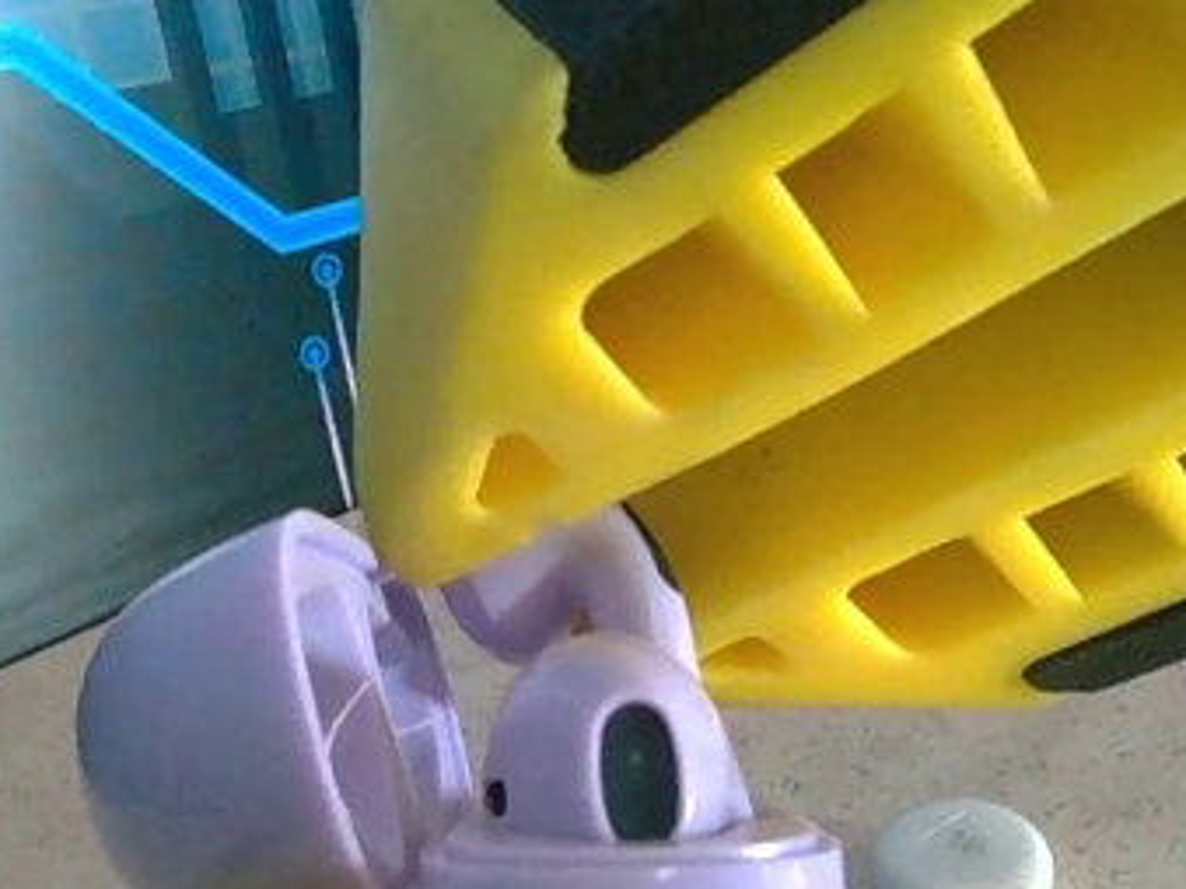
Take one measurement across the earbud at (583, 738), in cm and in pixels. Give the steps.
Real size ≈ 1.1 cm
Edges: (491, 738), (725, 738)
Size in pixels = 725 - 491 = 234 px
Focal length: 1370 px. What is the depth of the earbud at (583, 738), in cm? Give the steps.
Depth = focal length × real size / size in pixels = 1370 × 1.1 / 234 = 6.4 cm
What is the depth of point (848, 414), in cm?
9.4
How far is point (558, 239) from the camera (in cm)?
6.8
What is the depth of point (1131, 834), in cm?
40.3
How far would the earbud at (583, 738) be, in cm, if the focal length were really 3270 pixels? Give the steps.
Depth = focal length × real size / size in pixels = 3270 × 1.1 / 234 = 15.4 cm
